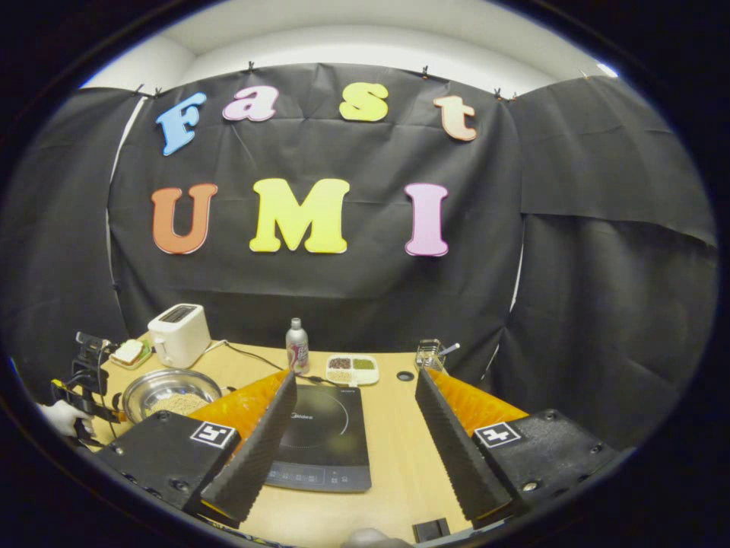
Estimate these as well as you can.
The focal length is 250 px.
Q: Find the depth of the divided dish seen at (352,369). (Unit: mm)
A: 706 millimeters.
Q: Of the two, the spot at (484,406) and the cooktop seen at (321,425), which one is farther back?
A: The cooktop seen at (321,425).
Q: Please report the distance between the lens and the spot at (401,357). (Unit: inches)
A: 31.5 inches.
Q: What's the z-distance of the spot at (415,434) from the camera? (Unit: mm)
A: 436 millimeters.
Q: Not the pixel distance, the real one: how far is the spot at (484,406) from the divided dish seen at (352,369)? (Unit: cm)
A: 67.6 centimeters.
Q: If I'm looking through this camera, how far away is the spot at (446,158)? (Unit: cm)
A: 82.8 centimeters.
